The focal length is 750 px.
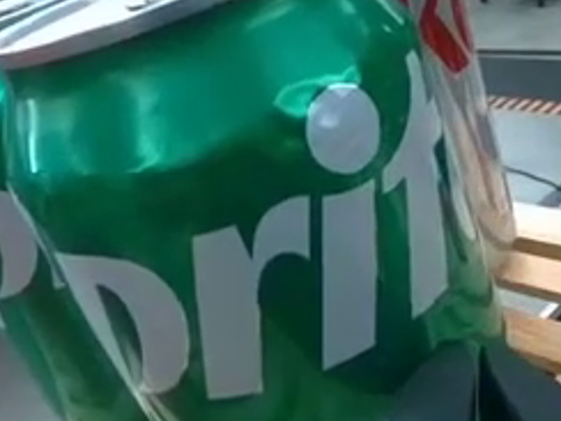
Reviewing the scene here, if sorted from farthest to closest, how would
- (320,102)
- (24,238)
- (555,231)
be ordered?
(555,231) > (24,238) > (320,102)

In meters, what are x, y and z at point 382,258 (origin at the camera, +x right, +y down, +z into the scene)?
(0.014, 0.007, 0.101)

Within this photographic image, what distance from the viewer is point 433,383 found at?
0.086m

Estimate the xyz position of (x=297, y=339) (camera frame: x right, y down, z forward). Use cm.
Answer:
(0.3, 1.8, 10.3)

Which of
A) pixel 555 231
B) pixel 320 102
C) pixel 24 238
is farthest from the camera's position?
pixel 555 231

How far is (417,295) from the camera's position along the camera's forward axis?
4.14 inches

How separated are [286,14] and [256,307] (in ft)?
0.125

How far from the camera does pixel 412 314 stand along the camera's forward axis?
0.106 m

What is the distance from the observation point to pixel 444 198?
0.356 ft

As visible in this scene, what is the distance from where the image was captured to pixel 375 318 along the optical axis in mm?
103

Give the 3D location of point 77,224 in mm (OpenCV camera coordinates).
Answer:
(-25, 2, 101)

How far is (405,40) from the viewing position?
10.4 cm

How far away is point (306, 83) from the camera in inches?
3.69

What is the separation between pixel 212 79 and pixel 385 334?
4.2 centimetres

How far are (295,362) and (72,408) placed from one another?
0.305ft

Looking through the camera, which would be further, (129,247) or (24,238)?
(24,238)

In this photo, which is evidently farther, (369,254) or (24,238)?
(24,238)

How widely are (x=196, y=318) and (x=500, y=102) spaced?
3101 mm

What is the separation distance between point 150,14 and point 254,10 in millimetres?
12

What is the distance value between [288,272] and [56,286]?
75 millimetres

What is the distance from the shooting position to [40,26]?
11.0cm

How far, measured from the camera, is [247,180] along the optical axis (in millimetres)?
94
